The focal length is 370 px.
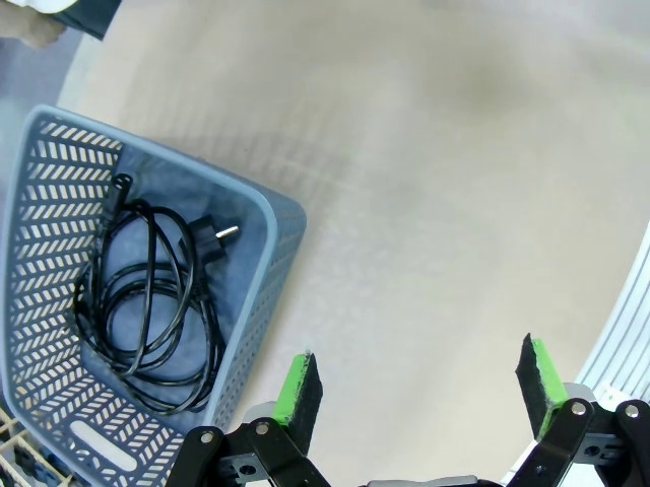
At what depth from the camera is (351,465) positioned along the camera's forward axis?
0.33 m

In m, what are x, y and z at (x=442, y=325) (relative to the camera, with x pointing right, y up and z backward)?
(0.099, -0.065, -0.296)

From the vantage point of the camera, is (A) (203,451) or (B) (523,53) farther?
(B) (523,53)

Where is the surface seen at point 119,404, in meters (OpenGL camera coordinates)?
(-0.230, -0.174, -0.342)

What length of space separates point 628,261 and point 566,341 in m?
0.10

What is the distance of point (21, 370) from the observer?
0.26m

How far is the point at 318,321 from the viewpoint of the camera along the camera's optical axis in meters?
0.31

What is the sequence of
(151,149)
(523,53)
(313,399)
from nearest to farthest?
(313,399)
(151,149)
(523,53)

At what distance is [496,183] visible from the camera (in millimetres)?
276

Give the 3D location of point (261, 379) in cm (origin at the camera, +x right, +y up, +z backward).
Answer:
(-6.0, -12.3, -32.8)

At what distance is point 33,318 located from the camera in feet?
0.88

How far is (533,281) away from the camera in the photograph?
0.28 m

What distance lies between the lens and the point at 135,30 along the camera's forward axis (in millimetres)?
305

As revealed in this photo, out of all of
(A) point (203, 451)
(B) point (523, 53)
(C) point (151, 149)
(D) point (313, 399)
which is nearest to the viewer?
(A) point (203, 451)

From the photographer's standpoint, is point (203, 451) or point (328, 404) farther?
point (328, 404)

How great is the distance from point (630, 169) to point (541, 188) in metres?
0.11

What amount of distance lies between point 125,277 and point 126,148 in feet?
0.42

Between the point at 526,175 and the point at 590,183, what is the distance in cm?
6.7

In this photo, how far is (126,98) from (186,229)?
0.557ft

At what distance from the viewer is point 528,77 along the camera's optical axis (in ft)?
0.85

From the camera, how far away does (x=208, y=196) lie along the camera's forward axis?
309mm

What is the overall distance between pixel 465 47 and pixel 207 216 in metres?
0.26

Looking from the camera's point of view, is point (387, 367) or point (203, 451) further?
point (387, 367)
